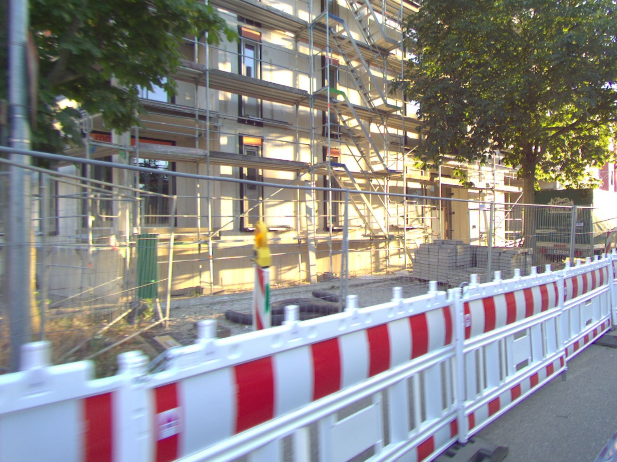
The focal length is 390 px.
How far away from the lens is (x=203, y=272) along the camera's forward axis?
1058 cm

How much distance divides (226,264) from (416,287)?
5185 millimetres

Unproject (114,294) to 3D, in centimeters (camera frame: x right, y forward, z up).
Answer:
(-391, 806, -123)

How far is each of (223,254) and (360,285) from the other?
3.90 m

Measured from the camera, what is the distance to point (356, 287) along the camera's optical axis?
9560mm

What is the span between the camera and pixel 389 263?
14.7 meters

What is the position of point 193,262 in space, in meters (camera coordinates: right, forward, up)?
(-3.02, 10.45, -0.79)

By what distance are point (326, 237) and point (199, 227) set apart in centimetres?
341

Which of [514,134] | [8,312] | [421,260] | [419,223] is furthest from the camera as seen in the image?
[419,223]

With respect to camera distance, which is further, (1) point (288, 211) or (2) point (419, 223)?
(2) point (419, 223)

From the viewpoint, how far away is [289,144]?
12.2 meters

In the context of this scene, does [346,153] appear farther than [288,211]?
Yes

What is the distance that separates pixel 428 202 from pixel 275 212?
7.45 m

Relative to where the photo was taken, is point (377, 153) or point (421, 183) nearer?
point (377, 153)

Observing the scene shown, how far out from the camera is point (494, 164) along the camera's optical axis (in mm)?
19228

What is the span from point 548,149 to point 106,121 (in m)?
13.8

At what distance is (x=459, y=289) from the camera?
30.0 ft

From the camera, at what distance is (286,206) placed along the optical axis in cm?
1215

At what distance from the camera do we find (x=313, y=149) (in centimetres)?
1277

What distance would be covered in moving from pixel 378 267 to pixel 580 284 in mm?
10026

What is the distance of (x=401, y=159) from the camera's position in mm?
15097

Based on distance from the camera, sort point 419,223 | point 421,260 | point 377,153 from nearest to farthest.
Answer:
1. point 421,260
2. point 377,153
3. point 419,223

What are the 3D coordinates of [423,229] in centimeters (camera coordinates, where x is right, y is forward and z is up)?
(479, 1586, 7)
